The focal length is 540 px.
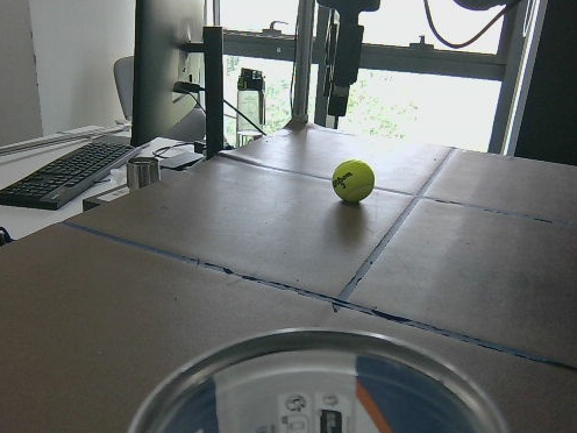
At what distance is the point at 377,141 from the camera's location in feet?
4.193

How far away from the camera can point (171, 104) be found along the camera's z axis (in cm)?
111.9

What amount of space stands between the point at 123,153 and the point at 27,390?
978mm

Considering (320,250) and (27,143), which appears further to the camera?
(27,143)

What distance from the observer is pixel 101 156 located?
50.57 inches

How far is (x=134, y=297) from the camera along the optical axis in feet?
1.832

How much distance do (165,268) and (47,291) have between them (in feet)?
0.425

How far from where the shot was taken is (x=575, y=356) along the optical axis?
515mm

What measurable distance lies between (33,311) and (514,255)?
0.588 m

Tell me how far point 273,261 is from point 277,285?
59 millimetres

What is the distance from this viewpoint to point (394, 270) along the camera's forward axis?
2.151 ft

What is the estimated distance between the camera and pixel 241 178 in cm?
95.0

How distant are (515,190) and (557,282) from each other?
14.55 inches

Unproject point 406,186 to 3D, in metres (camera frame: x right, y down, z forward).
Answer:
(0.210, -0.053, 0.968)

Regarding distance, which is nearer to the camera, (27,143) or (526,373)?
(526,373)

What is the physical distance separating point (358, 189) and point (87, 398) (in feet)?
1.779

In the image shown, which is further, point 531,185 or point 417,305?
point 531,185

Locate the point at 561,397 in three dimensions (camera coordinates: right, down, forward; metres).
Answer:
(0.230, 0.152, 0.457)

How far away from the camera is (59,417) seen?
39.3 cm

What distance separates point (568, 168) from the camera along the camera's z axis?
3.796 feet

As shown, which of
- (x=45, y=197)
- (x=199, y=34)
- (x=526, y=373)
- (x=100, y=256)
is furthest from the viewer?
(x=199, y=34)

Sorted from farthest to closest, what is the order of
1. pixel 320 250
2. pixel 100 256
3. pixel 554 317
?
pixel 320 250 > pixel 100 256 > pixel 554 317

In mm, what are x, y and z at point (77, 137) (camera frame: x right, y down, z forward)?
(-594, -221, 1509)
